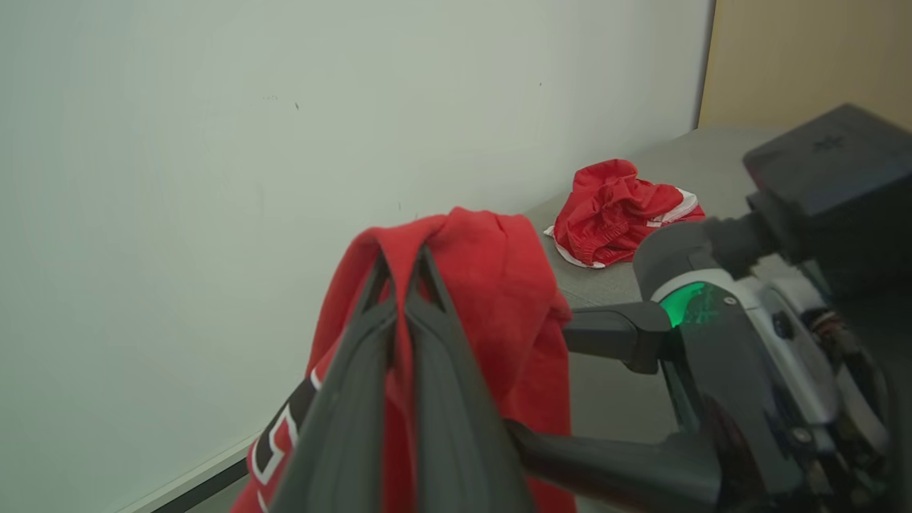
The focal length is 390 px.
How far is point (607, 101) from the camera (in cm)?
100.3
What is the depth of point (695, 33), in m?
1.176
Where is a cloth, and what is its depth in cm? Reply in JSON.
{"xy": [620, 206], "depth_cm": 52.4}
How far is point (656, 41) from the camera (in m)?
1.058
